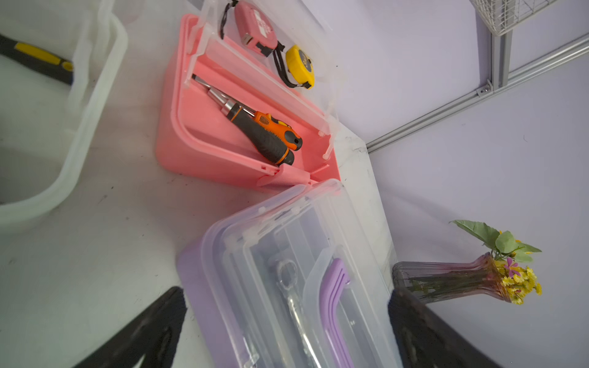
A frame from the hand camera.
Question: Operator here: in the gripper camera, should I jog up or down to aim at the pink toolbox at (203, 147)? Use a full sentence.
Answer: In image space, the end effector points at the pink toolbox after moving up.

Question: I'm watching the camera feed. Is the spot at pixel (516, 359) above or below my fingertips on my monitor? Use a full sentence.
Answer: The spot at pixel (516, 359) appears below the fingertips in the photo.

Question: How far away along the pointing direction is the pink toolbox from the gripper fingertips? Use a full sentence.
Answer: Along the gripper's pointing direction, the pink toolbox lies ahead of the fingertips by 11 centimeters.

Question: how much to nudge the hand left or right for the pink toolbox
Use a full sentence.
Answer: In the left-right direction, the pink toolbox is displaced from the claw by 7 centimeters to the left.

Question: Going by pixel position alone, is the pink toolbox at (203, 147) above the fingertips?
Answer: Yes.

